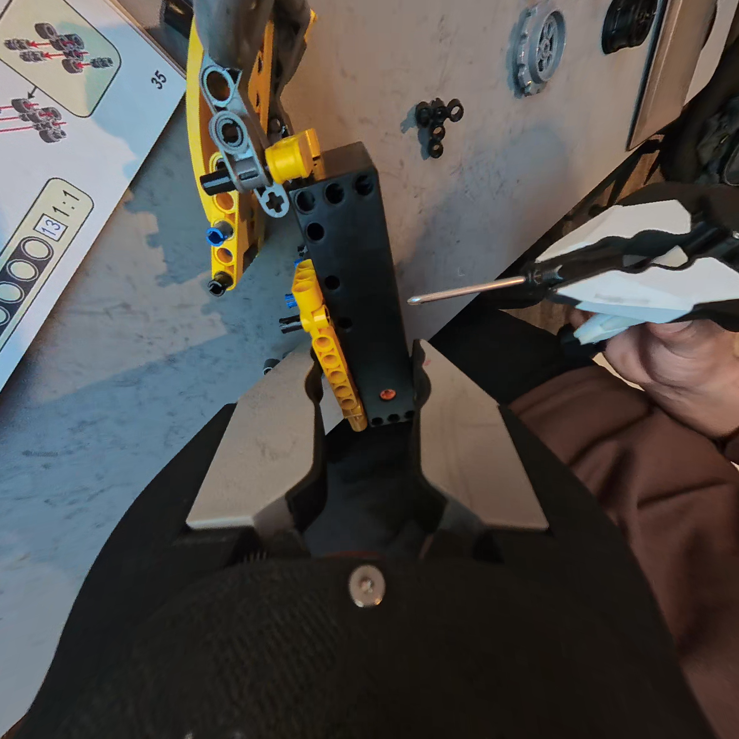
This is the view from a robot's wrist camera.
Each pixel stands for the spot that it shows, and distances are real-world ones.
Prompt: Between the point at (302,527) and the point at (690,102), what's the distance? Tell me briefly.
Response: roughly 1.783 meters

Prompt: am i right that the point at (690,102) is further from camera than the point at (508,238)
Response: Yes.

Prompt: The point at (94,451): more than 0.06 meters from the lens or not?
Response: Yes.

Prompt: From the camera's point of view, which is nearer: the point at (453,72) or the point at (360,335)? Tell me briefly.
Response: It's the point at (360,335).

Prompt: If I'm looking through this camera, how far away is the point at (302,527)? Tell me briefly.
Response: It's 0.075 meters away.

Prompt: Judge whether the point at (195,94) lies more than 0.03 meters away from the camera.
Response: Yes.

